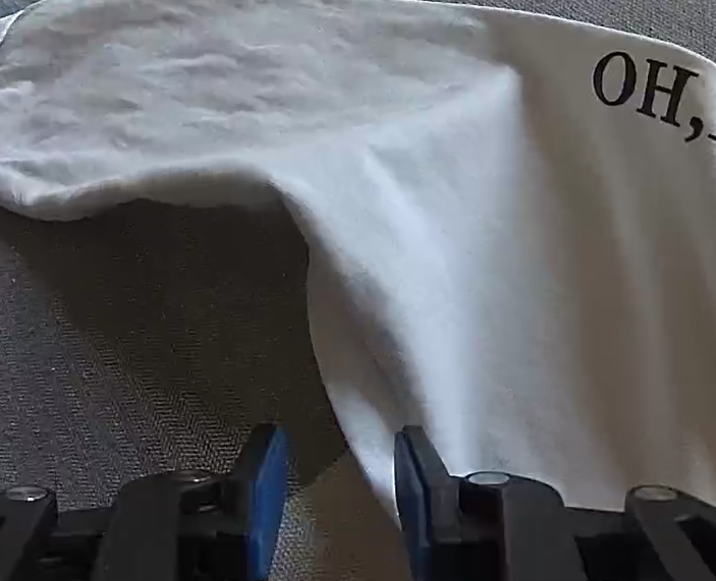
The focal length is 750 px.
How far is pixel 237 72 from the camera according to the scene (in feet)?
0.836

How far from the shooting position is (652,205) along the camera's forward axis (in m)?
0.186

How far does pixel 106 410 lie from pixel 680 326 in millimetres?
167

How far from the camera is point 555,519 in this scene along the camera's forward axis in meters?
0.088

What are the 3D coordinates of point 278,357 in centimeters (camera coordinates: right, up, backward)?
(-2.2, -1.9, -21.3)

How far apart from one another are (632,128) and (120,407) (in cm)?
16.9

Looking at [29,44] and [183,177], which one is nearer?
[183,177]

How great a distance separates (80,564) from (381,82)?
176 millimetres

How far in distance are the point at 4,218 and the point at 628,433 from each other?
0.778ft

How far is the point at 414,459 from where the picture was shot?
4.74 inches

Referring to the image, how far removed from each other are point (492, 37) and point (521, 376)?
0.330ft

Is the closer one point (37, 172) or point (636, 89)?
point (636, 89)

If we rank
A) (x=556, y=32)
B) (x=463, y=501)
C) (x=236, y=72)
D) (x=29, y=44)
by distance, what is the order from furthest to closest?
(x=29, y=44)
(x=236, y=72)
(x=556, y=32)
(x=463, y=501)

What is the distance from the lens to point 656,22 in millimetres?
215

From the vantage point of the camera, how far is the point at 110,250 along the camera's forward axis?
9.81 inches

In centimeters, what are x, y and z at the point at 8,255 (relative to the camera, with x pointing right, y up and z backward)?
(-13.1, 1.3, -26.6)

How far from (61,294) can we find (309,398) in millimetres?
103

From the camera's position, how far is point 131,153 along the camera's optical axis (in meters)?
0.253

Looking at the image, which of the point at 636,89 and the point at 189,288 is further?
the point at 189,288

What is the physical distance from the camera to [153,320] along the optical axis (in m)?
0.232

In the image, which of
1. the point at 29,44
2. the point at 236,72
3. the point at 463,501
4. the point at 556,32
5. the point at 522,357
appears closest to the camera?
the point at 463,501

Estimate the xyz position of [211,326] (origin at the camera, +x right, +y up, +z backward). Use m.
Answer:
(-0.044, -0.011, -0.224)

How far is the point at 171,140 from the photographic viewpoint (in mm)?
251
